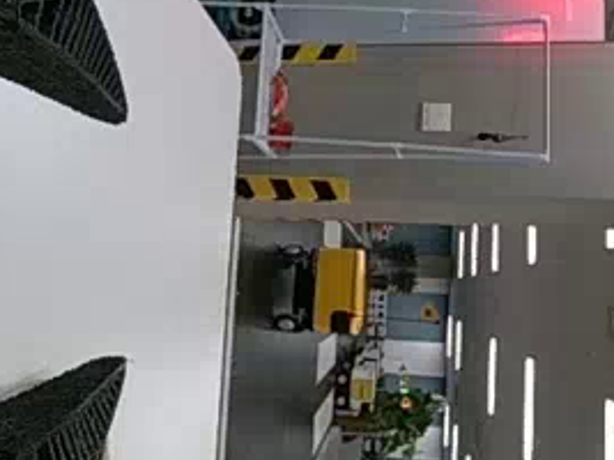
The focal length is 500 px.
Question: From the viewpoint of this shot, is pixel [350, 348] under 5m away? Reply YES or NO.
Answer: NO.

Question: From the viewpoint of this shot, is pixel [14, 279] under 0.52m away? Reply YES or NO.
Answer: YES.

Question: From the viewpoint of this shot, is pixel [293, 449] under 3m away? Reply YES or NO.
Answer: NO.

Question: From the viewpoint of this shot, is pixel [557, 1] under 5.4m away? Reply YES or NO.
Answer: YES.

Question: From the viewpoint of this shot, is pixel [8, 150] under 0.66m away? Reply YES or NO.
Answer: YES.

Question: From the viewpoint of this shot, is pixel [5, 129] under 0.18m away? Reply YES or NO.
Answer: NO.

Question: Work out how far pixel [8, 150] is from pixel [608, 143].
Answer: Going straight from pixel [8, 150] to pixel [608, 143] covers 2.27m.

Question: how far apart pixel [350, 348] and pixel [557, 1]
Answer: The direct distance between pixel [350, 348] and pixel [557, 1] works out to 8.85m.

